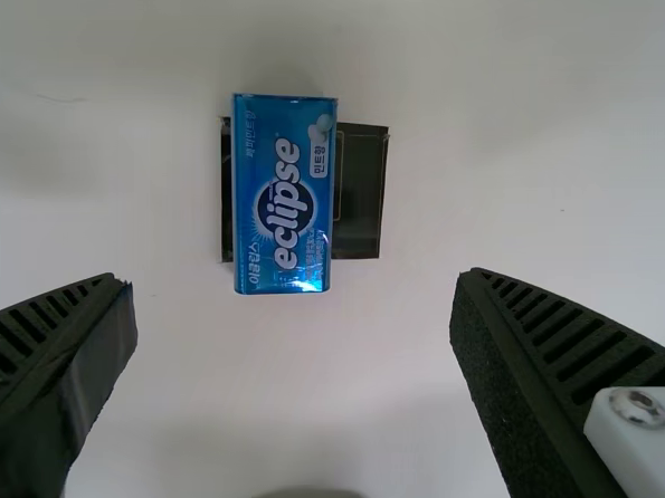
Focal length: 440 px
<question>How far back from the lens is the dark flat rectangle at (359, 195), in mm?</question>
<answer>193 mm.</answer>
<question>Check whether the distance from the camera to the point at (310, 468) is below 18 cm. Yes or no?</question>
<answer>No.</answer>
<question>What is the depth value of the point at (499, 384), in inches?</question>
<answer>3.4 in.</answer>
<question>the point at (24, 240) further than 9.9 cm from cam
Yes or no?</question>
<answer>Yes.</answer>
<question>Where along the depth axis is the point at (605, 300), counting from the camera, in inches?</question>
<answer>9.5 in.</answer>
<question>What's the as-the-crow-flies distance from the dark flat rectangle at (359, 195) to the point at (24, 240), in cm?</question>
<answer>13.7 cm.</answer>
